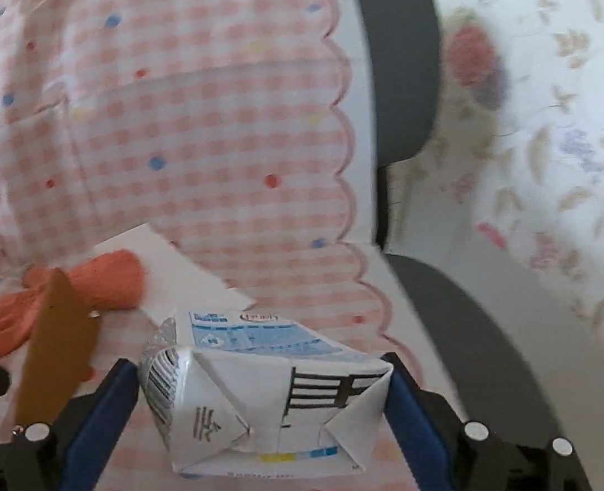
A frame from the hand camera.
Estimate the distance between the camera and pixel 310,93. (Unit: m) Just the number.
0.303
farther from camera: pixel 268,489 or pixel 95,112?
pixel 95,112
What's the camera depth reading for pixel 83,358 (m)? Just the number.
0.193
From the camera's point of view, is pixel 234,79 or pixel 534,403 farther away?
pixel 234,79
Depth of pixel 313,253 from the viewer (m)? Just the number.
0.349
Tell me how far it is between pixel 268,489 and pixel 95,112. (Unit: m) Just the number.
0.340
